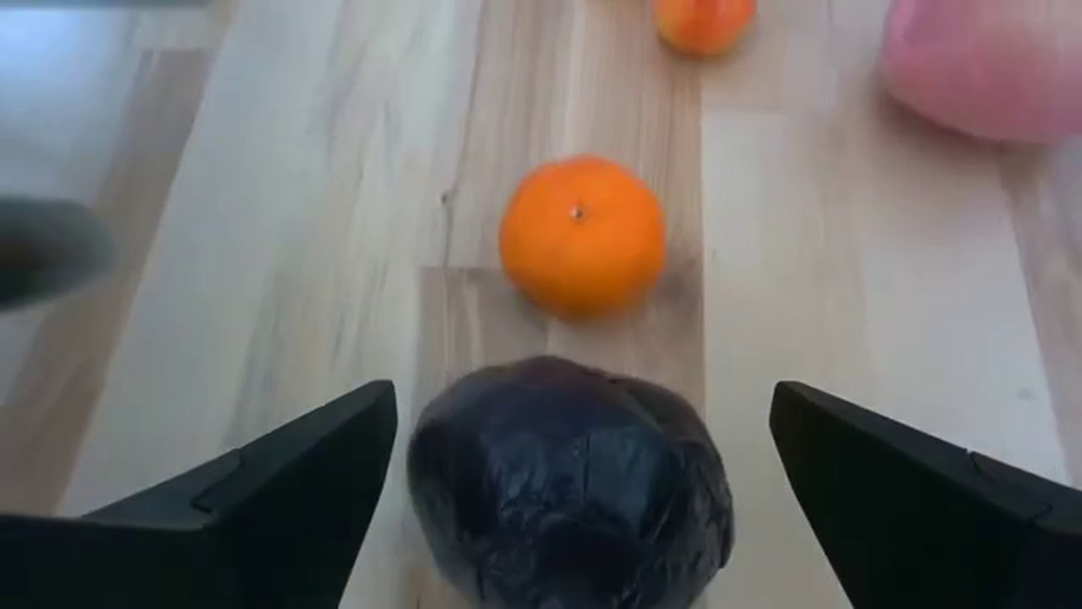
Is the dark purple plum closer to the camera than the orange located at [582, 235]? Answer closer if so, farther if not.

closer

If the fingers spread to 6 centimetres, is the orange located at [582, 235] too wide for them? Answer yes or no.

no

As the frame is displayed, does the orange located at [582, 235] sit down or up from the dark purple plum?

up

